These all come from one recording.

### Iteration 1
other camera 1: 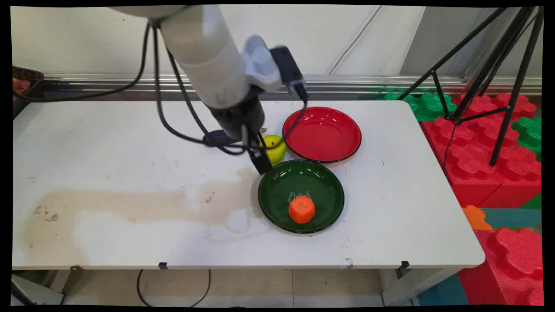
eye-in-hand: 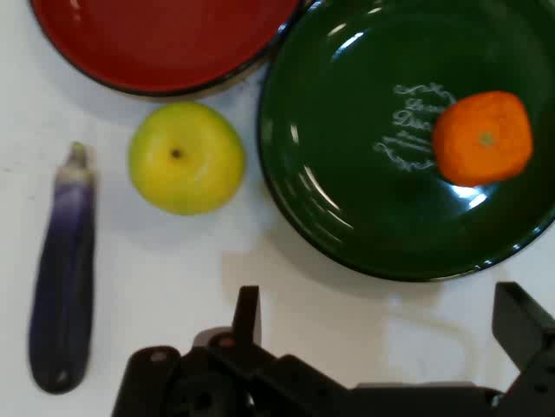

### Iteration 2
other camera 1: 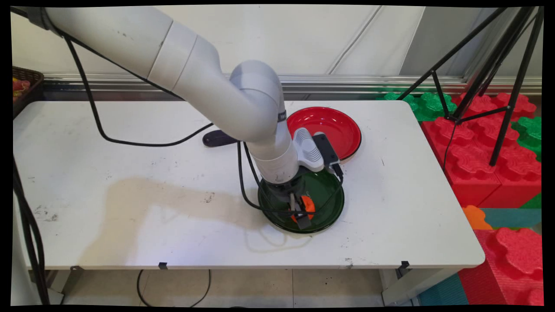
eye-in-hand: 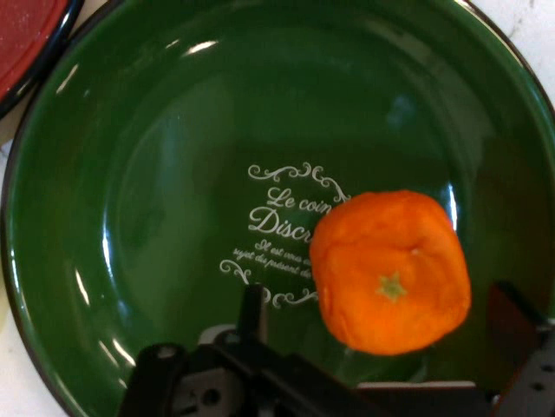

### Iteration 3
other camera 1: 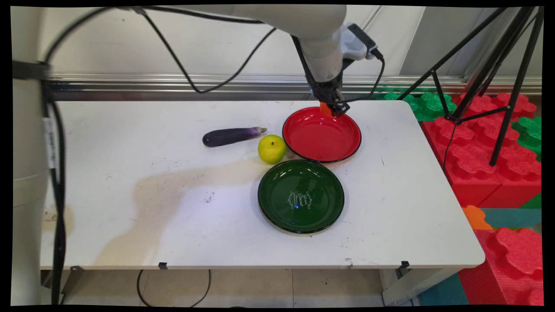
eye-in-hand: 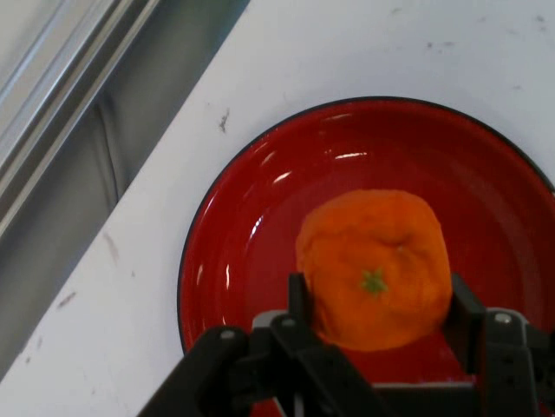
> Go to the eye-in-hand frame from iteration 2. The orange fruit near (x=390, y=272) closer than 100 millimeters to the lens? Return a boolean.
false
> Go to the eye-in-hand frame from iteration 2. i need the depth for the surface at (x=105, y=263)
239 millimeters
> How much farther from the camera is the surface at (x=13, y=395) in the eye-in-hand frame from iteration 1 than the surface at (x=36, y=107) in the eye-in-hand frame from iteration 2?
258 millimeters
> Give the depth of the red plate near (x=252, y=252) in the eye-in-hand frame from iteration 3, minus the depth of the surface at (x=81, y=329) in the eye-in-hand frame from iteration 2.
145 millimeters
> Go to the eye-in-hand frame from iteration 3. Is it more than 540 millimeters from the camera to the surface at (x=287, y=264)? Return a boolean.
false
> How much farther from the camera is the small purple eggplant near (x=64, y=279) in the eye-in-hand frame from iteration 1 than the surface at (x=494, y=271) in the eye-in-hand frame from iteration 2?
216 millimeters
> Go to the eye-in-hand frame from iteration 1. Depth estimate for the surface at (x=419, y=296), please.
394 millimeters
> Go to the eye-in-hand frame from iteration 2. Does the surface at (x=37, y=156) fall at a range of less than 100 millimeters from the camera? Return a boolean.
false
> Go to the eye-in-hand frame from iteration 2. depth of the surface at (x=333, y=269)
193 millimeters
